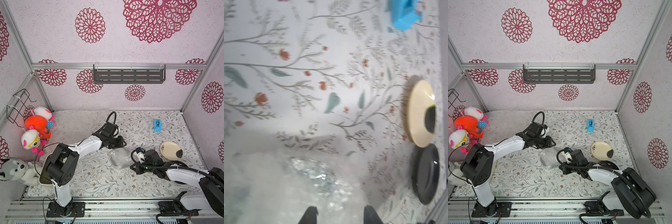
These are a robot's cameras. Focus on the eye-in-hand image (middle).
how far is the hand from the black plate at [427, 175] at the finger tips
(in centimetres)

40.5

